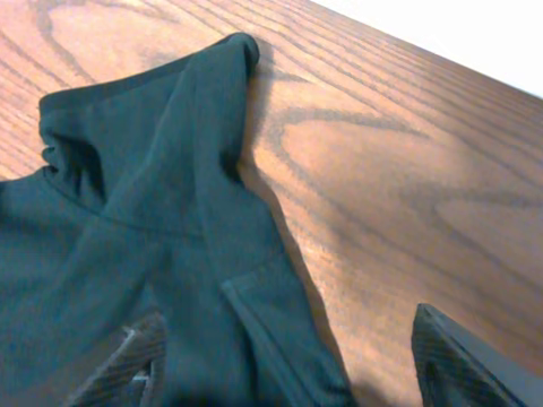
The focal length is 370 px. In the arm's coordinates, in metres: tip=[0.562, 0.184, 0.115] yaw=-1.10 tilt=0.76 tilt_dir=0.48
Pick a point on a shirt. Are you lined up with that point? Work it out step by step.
Shirt: at (189, 227)
Going straight down, the gripper lands at: (288, 332)
Gap right in the image ≈ -0.061 m
Gap up in the image ≈ 0.060 m
Image right, in the arm's axes = (cos(yaw), sin(yaw)) = (cos(-1.10), sin(-1.10)) = (0.454, -0.891)
Image up, in the arm's axes = (-sin(yaw), cos(yaw)) = (0.891, 0.454)
Move = gap right × image right + gap up × image up = -0.061 × (0.454, -0.891) + 0.060 × (0.891, 0.454) = (0.026, 0.082) m
Goal = tip + move = (0.562, 0.184) + (0.026, 0.082) = (0.588, 0.266) m
Length of the move = √(0.026² + 0.082²) = 0.086 m
Lined up (within 0.02 m)? 0.086 ≥ 0.02, so no
